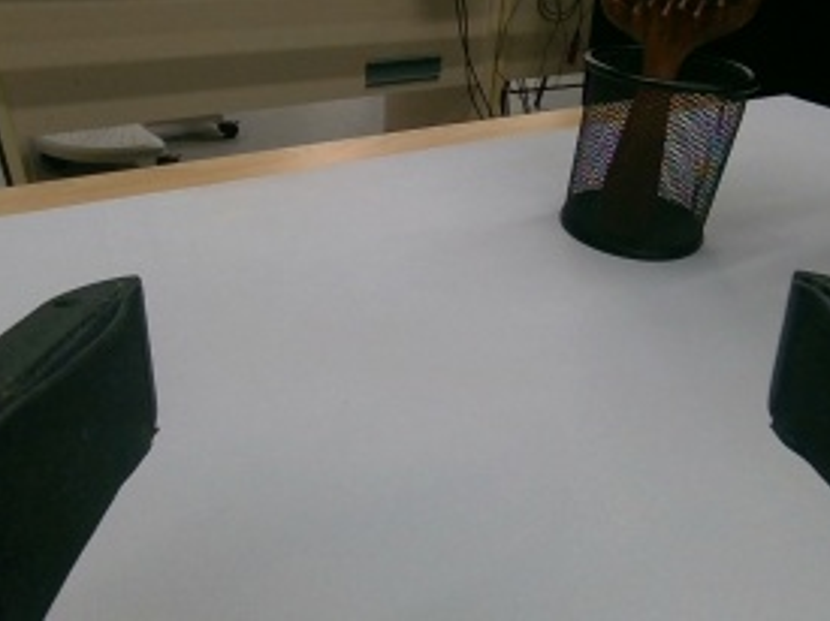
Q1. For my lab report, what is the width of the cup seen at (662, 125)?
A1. 3.1 inches.

